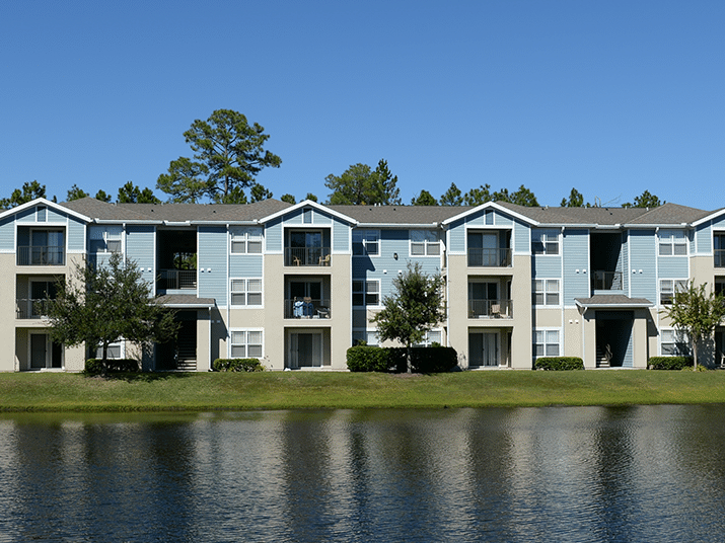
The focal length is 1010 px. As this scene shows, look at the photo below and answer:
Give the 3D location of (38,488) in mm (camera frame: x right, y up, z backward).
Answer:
(-7186, -4817, -22285)

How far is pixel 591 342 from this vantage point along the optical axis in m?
61.1

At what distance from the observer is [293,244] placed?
60.3 m

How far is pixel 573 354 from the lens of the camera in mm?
61580

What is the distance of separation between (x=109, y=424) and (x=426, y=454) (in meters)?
14.5

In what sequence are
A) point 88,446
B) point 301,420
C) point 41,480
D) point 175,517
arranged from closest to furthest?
point 175,517
point 41,480
point 88,446
point 301,420

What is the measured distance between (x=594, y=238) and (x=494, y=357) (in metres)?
11.4

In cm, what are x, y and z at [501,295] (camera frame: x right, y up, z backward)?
(850, -146, -6227)

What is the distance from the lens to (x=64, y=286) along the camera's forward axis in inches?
2238

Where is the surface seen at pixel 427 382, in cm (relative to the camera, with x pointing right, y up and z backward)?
(329, -564, -5153)

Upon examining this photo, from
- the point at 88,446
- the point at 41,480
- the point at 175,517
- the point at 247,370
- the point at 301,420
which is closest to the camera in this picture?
the point at 175,517

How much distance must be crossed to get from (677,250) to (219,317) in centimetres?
2881

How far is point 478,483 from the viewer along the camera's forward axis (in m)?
23.0

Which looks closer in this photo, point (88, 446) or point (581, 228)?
point (88, 446)

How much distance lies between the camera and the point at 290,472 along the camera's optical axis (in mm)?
24661

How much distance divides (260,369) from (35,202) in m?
16.2

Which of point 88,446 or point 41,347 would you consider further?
point 41,347

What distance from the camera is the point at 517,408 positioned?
4508 centimetres

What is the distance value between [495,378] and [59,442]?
85.8ft

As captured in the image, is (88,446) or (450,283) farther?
(450,283)

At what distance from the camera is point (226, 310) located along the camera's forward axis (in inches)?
2330

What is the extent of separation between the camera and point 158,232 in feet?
204

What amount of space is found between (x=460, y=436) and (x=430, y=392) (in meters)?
16.1
